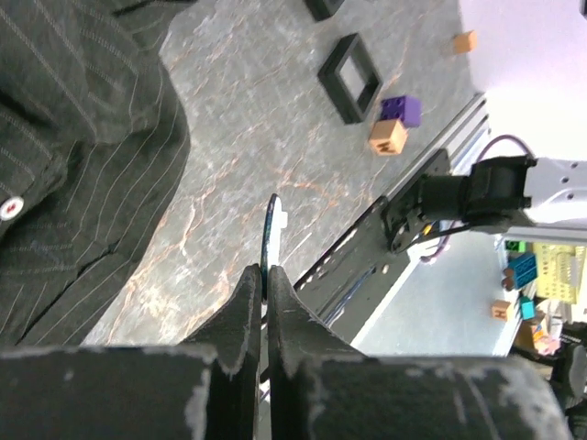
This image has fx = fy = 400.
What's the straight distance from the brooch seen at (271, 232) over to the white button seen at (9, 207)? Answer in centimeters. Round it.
12 cm
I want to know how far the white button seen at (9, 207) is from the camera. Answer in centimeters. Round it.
17 cm
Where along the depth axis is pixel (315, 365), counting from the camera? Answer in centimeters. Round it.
3 cm
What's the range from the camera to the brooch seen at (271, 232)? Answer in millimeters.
140 mm
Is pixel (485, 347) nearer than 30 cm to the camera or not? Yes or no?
no
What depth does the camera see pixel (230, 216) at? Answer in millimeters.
339 mm
